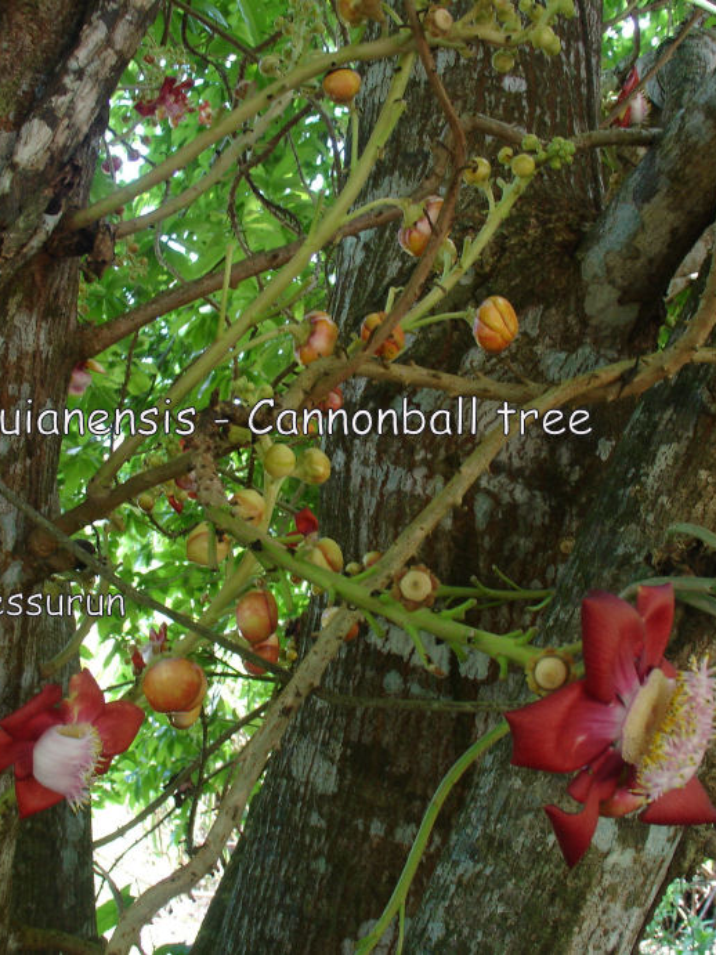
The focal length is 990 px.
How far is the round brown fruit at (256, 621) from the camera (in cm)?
78.2
